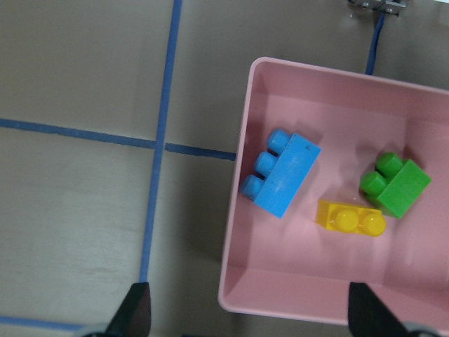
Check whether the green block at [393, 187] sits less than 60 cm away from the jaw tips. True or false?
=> True.
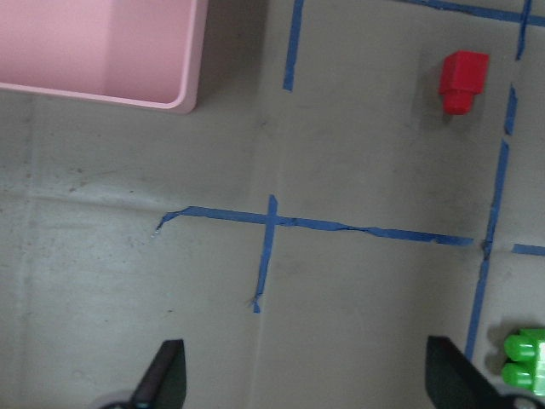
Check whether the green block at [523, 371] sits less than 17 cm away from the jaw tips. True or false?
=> False.
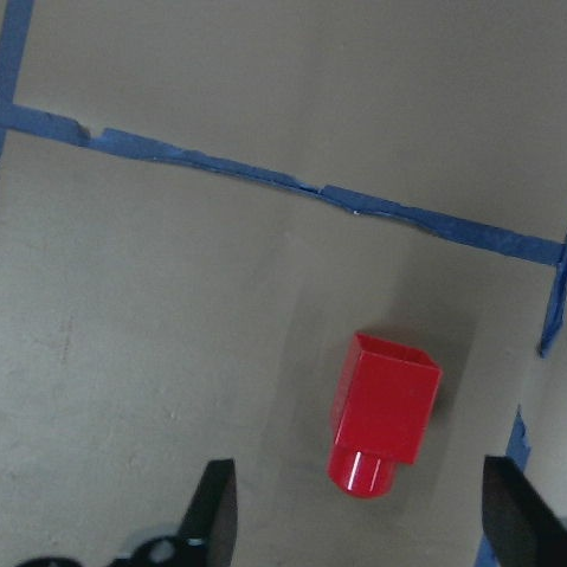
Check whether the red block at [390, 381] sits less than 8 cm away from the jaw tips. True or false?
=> True.
